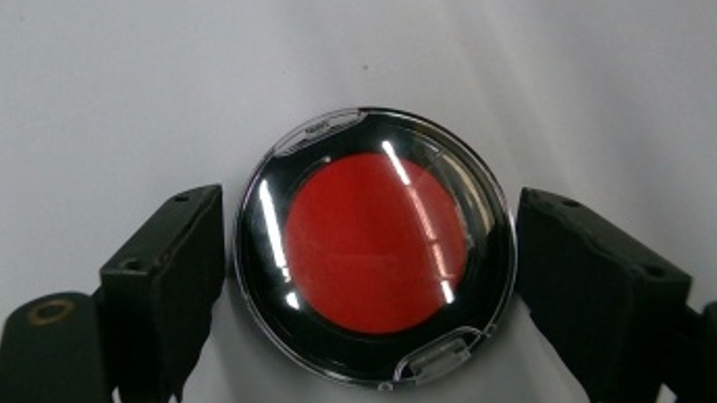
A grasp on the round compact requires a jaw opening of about 0.057 meters.
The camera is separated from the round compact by 0.099 meters.
